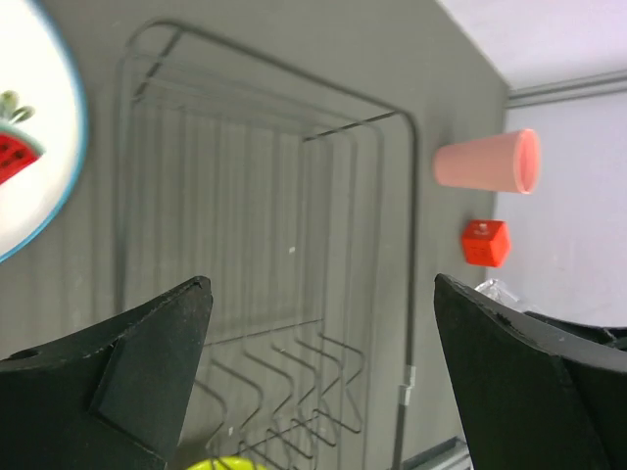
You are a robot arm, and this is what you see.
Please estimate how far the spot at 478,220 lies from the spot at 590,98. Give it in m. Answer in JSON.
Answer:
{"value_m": 0.323}
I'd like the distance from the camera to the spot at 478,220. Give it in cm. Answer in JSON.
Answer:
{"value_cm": 68.2}
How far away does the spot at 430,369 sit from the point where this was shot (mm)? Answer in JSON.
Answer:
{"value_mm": 630}
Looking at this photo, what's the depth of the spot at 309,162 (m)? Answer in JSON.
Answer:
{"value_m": 0.410}
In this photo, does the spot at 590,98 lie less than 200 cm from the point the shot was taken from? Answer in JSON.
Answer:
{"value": true}
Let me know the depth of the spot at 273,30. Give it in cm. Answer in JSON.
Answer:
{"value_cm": 36.6}
